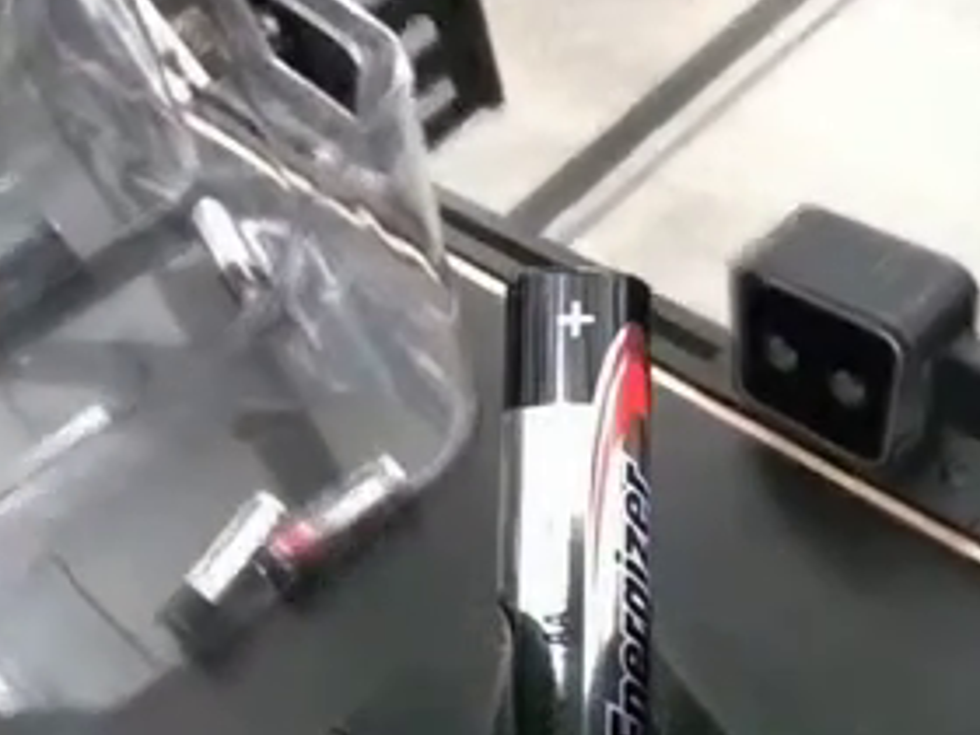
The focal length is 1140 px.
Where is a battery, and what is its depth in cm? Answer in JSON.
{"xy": [582, 533], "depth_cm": 10.2}
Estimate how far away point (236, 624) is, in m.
0.311
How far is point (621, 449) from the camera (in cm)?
10.6
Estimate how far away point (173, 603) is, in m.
0.317
